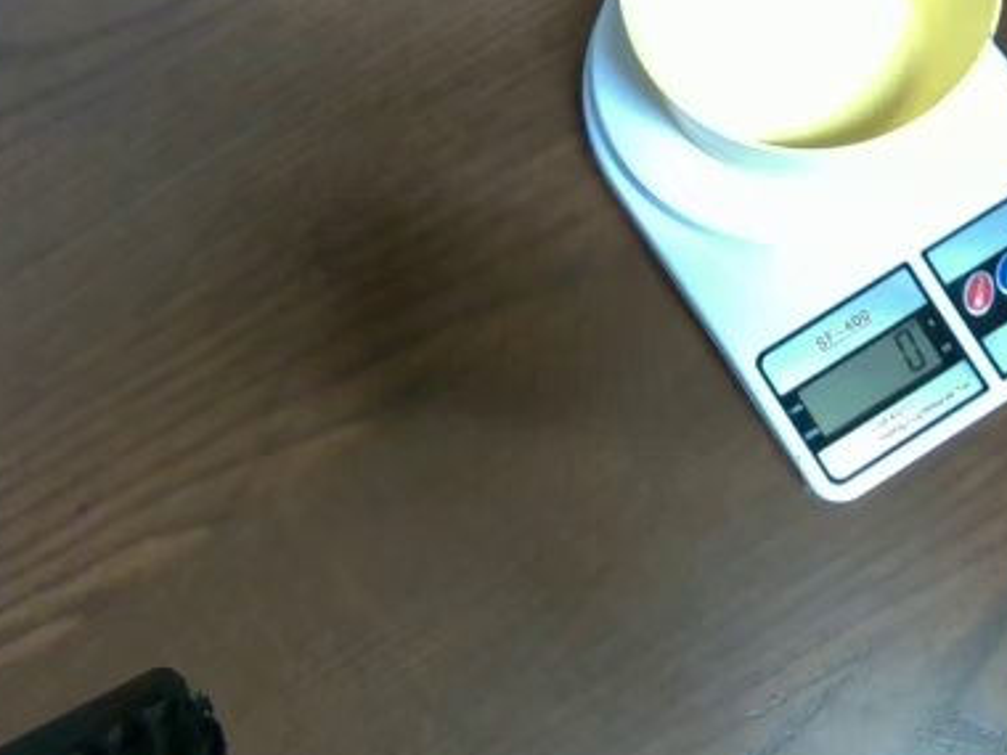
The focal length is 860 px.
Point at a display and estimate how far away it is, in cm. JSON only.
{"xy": [897, 358], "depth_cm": 31.0}
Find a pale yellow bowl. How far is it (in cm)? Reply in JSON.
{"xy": [809, 43], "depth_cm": 30.6}
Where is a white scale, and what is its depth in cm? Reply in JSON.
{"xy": [902, 282], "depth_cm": 31.3}
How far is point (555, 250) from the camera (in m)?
0.34
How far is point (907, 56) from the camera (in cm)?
30.2
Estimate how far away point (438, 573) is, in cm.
32.2
